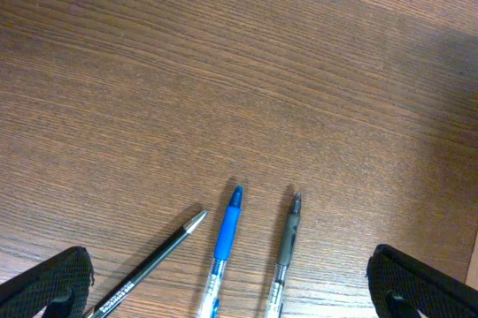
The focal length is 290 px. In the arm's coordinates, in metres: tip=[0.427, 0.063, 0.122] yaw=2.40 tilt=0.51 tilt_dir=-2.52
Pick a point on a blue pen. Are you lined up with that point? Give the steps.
Blue pen: pixel (211, 301)
Where the gripper would land: (213, 209)
Error right in the image ≈ -0.002 m
Error up in the image ≈ -0.069 m
Image right, in the arm's axes = (cos(yaw), sin(yaw)) = (cos(2.40), sin(2.40)) = (-0.737, 0.675)
Image up, in the arm's axes = (-sin(yaw), cos(yaw)) = (-0.675, -0.737)
Move = error right × image right + error up × image up = -0.002 × (-0.737, 0.675) + (-0.069) × (-0.675, -0.737) = (0.048, 0.050) m
Goal = tip + move = (0.427, 0.063) + (0.048, 0.050) = (0.475, 0.113) m
Length of the move = √(0.048² + 0.050²) = 0.069 m
Lined up (within 0.02 m)? 0.069 ≥ 0.02, so no
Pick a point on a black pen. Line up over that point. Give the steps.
Black pen: pixel (112, 299)
Where the gripper would land: (213, 209)
Error right in the image ≈ -0.073 m
Error up in the image ≈ -0.064 m
Image right, in the arm's axes = (cos(yaw), sin(yaw)) = (cos(2.40), sin(2.40)) = (-0.737, 0.675)
Image up, in the arm's axes = (-sin(yaw), cos(yaw)) = (-0.675, -0.737)
Move = error right × image right + error up × image up = -0.073 × (-0.737, 0.675) + (-0.064) × (-0.675, -0.737) = (0.097, -0.002) m
Goal = tip + move = (0.427, 0.063) + (0.097, -0.002) = (0.524, 0.061) m
Length of the move = √(0.097² + (-0.002)²) = 0.097 m
Lined up to begin with (within 0.02 m)? 0.097 ≥ 0.02, so no
